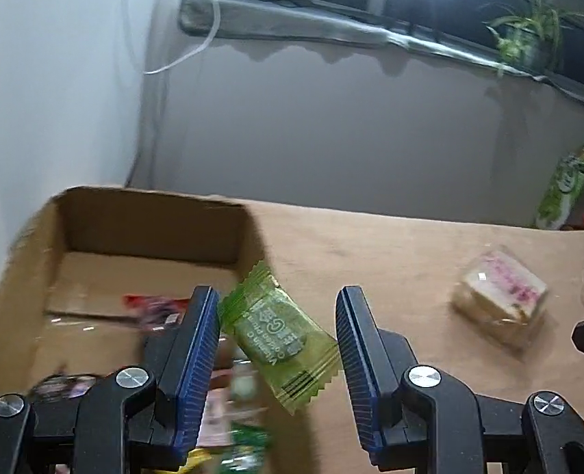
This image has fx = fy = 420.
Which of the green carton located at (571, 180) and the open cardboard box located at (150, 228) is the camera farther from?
green carton

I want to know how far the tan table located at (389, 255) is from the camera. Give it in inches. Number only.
17.4

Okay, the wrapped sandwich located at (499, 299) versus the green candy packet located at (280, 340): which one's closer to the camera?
green candy packet

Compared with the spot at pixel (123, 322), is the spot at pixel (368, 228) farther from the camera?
Yes

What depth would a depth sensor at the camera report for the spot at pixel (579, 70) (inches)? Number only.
66.8

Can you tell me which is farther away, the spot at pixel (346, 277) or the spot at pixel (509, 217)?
spot at pixel (509, 217)

